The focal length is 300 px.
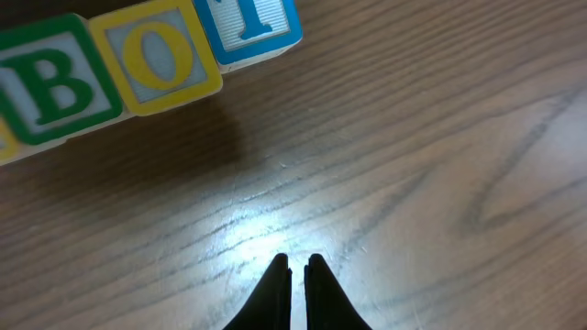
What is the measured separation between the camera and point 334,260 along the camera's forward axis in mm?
155

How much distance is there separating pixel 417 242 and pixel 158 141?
143 millimetres

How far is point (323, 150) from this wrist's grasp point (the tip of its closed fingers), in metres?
0.06

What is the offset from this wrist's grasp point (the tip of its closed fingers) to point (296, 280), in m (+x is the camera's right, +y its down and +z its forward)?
(0.002, 0.025, 0.056)

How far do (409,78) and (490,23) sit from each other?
0.177 ft

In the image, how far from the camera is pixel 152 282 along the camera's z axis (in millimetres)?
132

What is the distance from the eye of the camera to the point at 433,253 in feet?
0.56

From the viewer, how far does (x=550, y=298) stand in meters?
0.21

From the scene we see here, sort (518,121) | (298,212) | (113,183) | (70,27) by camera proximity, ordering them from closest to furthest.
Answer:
(70,27) < (113,183) < (298,212) < (518,121)

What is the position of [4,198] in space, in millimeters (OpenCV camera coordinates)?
(-110, 12, 111)

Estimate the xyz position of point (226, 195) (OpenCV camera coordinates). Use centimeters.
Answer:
(-3.1, 1.3, 13.3)

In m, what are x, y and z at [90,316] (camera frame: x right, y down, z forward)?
(-0.089, 0.066, 0.128)

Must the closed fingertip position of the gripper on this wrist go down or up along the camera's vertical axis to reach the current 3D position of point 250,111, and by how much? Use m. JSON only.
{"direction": "up", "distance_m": 0.057}

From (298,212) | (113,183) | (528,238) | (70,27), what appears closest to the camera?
(70,27)

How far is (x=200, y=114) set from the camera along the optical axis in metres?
0.12

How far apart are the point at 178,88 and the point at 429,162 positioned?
12.8 centimetres

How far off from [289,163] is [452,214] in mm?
102

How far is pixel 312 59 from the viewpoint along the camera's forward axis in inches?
5.16

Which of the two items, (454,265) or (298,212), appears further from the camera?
(454,265)

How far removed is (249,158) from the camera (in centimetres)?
13.3

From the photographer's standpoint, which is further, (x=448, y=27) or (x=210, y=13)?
(x=448, y=27)

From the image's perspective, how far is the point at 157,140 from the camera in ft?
0.40

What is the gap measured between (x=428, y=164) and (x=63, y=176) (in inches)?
6.57

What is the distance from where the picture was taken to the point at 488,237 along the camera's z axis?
18.0cm

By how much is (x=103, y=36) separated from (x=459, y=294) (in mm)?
219

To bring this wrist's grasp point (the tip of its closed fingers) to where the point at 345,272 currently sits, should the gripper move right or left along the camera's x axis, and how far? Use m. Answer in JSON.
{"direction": "right", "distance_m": 0.027}
